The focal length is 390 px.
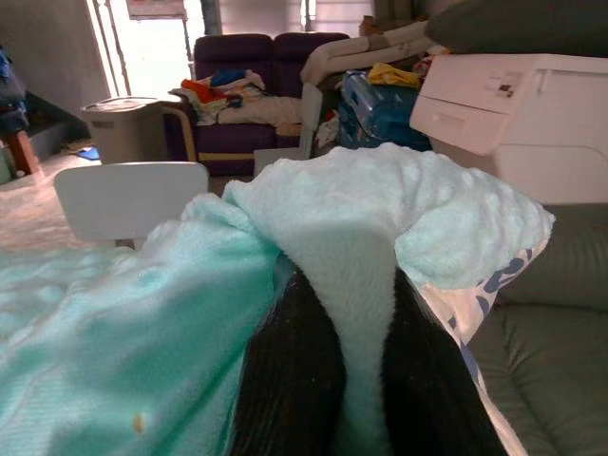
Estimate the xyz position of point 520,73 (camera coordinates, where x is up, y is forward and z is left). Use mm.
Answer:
(279, 712, -396)

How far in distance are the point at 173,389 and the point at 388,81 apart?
1.27 metres

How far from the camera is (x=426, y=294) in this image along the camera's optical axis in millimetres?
123

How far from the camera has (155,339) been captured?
0.276ft

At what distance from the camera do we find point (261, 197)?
0.10 meters

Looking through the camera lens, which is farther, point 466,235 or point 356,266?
point 466,235

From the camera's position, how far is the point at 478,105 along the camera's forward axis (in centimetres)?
79.0

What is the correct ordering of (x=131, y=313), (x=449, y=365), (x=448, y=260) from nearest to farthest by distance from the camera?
1. (x=449, y=365)
2. (x=131, y=313)
3. (x=448, y=260)

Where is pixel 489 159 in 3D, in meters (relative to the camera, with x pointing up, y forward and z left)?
(0.130, 0.768, -0.367)

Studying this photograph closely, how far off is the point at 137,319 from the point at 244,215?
0.127ft

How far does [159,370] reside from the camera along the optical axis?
80mm

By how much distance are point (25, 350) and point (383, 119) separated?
1.04 m

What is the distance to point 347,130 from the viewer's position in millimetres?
1332

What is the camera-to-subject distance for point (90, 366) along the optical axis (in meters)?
0.08

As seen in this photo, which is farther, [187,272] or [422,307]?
[187,272]

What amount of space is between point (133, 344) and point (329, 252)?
4.7 centimetres

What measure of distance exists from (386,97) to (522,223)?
41.57 inches

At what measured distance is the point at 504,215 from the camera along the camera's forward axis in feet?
0.47

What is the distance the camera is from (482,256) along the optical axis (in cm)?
13.0

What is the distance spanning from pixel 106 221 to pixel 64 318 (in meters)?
0.93

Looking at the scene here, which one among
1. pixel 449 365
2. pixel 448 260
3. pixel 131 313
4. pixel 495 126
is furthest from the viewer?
pixel 495 126

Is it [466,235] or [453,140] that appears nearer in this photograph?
[466,235]

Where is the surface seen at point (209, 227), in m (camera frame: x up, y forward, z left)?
(-0.001, 0.110, 0.027)
